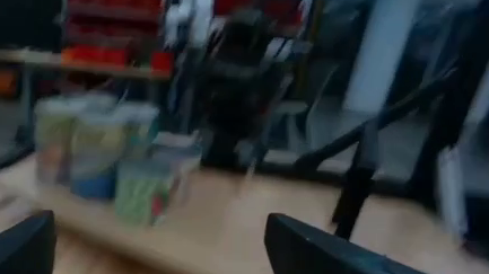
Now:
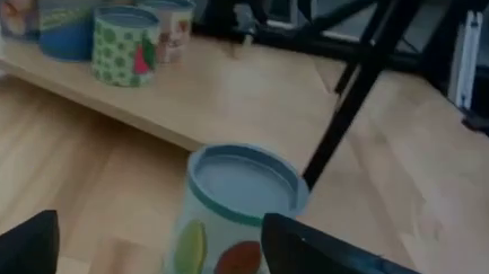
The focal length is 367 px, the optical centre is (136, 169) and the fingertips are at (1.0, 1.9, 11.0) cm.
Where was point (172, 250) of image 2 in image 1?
out of view
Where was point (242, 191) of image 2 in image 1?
out of view
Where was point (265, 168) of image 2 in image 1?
out of view
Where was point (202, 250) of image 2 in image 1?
out of view
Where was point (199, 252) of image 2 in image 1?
out of view
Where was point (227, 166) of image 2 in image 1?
out of view
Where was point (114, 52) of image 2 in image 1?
[134, 198]
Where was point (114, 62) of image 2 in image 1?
[134, 206]
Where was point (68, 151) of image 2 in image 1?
out of view
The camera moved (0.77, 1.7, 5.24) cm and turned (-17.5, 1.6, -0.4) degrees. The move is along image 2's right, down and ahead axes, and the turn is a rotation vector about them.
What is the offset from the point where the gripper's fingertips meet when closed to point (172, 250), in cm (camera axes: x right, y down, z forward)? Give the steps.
Match in image 1: out of view, so can't triangulate
Depth by eye: about 22.7 cm
Right of the camera = (x - centre x) * depth / focal length = (172 - 136) * 22.7 / 367 = 2.2 cm
Down from the camera = (y - centre y) * depth / focal length = (250 - 169) * 22.7 / 367 = 5.0 cm
From the fingertips = (right, down, depth) - fingertips = (2.2, 5.0, 22.7) - (1.0, 1.9, 11.0) = (1.2, 3.1, 11.7) cm
If I closed now, would that point be between the fingertips? no
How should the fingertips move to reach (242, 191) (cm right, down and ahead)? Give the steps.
Match in image 1: out of view, so can't triangulate
Depth by eye: about 20.2 cm
Right of the camera = (x - centre x) * depth / focal length = (242 - 136) * 20.2 / 367 = 5.8 cm
Down from the camera = (y - centre y) * depth / focal length = (191 - 169) * 20.2 / 367 = 1.2 cm
From the fingertips = (right, down, depth) - fingertips = (5.8, 1.2, 20.2) - (1.0, 1.9, 11.0) = (4.8, -0.7, 9.2) cm
If I closed now, would that point be between the fingertips? no
